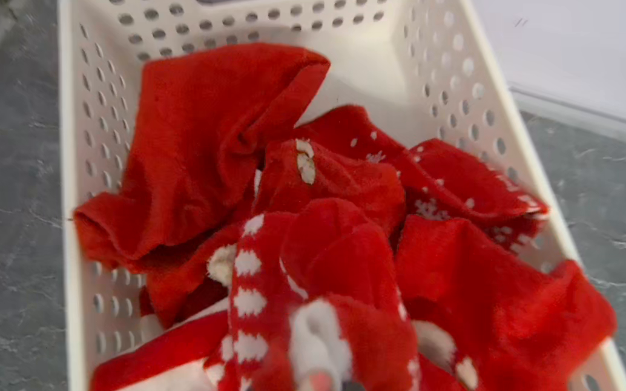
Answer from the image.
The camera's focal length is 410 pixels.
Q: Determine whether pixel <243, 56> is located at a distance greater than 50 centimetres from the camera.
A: no
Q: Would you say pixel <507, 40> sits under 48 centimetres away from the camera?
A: yes
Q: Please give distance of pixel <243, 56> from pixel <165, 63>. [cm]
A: roughly 4.0 centimetres
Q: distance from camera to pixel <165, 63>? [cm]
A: roughly 19.8 centimetres
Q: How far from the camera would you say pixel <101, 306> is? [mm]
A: roughly 175 millimetres
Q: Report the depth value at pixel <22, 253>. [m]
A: roughly 0.243 metres
